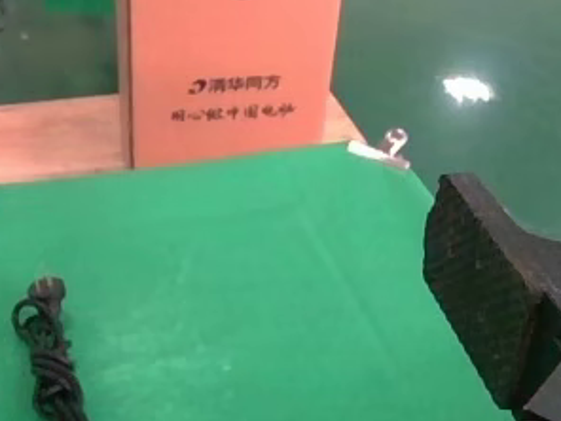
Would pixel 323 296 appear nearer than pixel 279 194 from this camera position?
Yes

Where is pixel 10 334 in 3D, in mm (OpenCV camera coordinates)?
(-250, 117, 745)

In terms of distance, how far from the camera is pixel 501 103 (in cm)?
226.4

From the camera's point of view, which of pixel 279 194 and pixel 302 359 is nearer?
pixel 302 359

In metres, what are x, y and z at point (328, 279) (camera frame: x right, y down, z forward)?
(0.043, 0.068, 0.851)

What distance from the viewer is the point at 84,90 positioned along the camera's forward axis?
7.977ft

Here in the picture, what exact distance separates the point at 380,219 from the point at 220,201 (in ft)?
0.565

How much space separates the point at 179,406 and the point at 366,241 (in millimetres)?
297

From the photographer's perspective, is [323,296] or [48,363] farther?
[323,296]

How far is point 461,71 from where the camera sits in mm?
2378

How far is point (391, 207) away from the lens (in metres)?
0.951

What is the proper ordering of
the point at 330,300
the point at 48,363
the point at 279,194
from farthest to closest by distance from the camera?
the point at 279,194
the point at 330,300
the point at 48,363

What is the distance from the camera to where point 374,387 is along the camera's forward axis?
743 mm

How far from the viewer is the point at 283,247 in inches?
34.76

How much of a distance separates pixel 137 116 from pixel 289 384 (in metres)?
1.001

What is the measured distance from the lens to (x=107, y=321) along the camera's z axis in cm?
77.0

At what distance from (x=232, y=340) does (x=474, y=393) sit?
208mm

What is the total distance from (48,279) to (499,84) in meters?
1.794

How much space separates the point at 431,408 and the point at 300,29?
99.5 cm

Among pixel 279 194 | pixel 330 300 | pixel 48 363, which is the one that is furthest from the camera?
pixel 279 194

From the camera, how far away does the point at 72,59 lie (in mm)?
2572

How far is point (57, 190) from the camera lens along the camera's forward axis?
0.922m

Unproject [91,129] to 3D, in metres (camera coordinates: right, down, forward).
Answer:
(-0.524, -0.223, 2.244)
